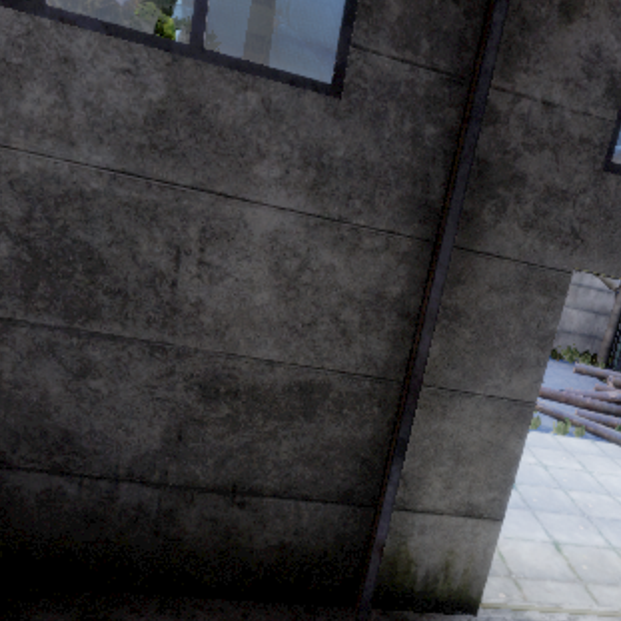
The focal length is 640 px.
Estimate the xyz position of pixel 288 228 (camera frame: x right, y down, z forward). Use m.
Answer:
(-0.13, -0.67, 5.70)

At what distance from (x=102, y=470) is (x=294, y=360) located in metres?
1.97

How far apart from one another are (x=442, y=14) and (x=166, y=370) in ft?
12.4

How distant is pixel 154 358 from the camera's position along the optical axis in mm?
5902

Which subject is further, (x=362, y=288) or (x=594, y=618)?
(x=594, y=618)

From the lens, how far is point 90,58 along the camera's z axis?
5.46 meters

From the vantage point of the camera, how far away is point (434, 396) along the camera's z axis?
236 inches

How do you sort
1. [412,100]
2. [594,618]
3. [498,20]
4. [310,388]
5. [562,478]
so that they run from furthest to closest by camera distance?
1. [562,478]
2. [594,618]
3. [310,388]
4. [412,100]
5. [498,20]

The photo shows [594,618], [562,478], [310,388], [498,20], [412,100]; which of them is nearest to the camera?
[498,20]

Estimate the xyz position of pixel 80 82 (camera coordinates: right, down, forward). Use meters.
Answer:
(-1.64, -1.67, 5.49)

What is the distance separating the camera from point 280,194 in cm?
565

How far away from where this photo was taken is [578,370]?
1775 cm

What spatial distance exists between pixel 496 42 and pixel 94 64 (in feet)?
10.1

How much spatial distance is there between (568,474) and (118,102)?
9748 mm

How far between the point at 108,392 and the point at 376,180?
116 inches

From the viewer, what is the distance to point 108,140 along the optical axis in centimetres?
557

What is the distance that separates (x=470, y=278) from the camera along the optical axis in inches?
228

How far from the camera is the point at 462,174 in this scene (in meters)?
5.37

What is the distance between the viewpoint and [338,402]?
6.00 meters

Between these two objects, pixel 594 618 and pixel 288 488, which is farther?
pixel 594 618

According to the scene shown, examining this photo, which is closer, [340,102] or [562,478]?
[340,102]

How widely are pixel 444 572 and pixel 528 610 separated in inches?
50.6

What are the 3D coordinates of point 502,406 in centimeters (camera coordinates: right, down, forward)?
(191, 95, 603)
